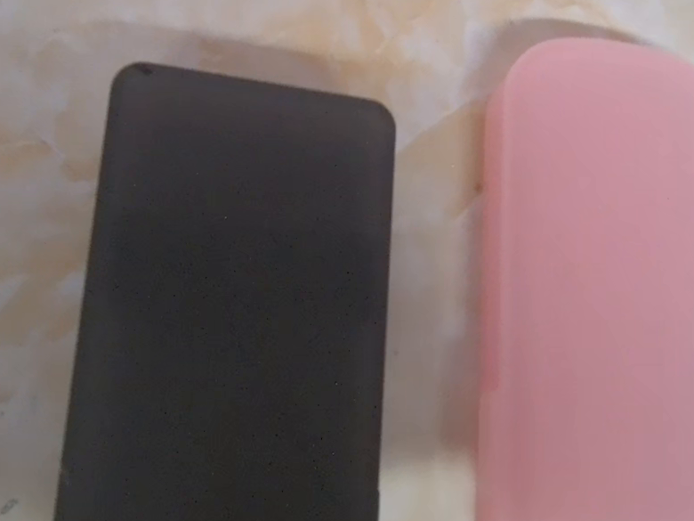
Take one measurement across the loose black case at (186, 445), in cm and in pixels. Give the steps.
Physical size ≈ 6.7 cm
Opposite edges: (64, 438), (379, 456)
Size in the image = √((379 - 64)² + (456 - 438)²) = 316 px
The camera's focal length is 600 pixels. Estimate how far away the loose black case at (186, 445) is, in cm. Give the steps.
Depth = focal length × physical size / size in the image = 600 × 6.7 / 316 = 12.7 cm
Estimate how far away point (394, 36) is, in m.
0.179
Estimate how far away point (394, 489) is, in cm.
15.9
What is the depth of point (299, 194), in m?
0.140
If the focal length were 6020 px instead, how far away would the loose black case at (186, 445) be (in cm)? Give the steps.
Depth = focal length × physical size / size in the image = 6020 × 6.7 / 316 = 127.6 cm
